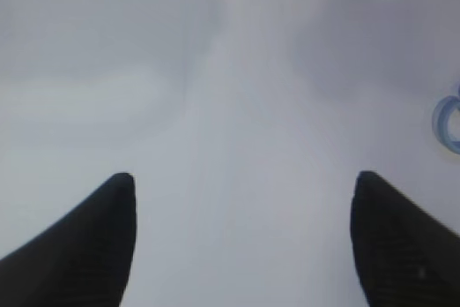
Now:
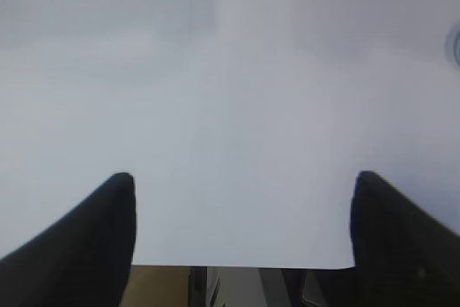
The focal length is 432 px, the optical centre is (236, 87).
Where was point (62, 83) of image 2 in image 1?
[61, 160]
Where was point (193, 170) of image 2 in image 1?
[186, 245]
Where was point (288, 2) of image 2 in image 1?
[276, 82]
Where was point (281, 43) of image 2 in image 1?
[270, 120]
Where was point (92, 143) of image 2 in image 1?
hidden
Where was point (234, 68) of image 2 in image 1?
[226, 144]
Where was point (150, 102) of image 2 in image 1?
[145, 178]
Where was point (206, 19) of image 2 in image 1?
[200, 99]
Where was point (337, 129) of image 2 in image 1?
[325, 202]
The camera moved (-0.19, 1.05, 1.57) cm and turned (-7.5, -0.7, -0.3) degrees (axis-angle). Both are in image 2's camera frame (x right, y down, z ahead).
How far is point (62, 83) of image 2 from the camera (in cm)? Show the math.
In image 1: (61, 160)
Lens distortion: small
With the camera's turn undone = (61, 160) rotated by (7.5, 0.7, 0.3) degrees = (69, 102)
Disparity in y = 102 − 83 = 19 px
Pixels from centre = 102 − 87 = 15 px
Depth = (focal length × move down − pixels from centre × move ahead) ÷ disparity = (432 × 1.05 − 15 × 1.57) ÷ 19 = (453.6 − 23.55) ÷ 19 = 430.05 ÷ 19 = 22.6 cm
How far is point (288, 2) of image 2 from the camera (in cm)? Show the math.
In image 1: (276, 82)
Lens distortion: small
With the camera's turn undone = (276, 82) rotated by (7.5, 0.7, 0.3) degrees = (282, 25)
Disparity in y = 25 − 2 = 23 px
Pixels from centre = 25 − 87 = -62 px
Depth = (focal length × move down − pixels from centre × move ahead) ÷ disparity = (432 × 1.05 − (-62) × 1.57) ÷ 23 = (453.6 − (-97.34)) ÷ 23 = 550.94 ÷ 23 = 24.0 cm
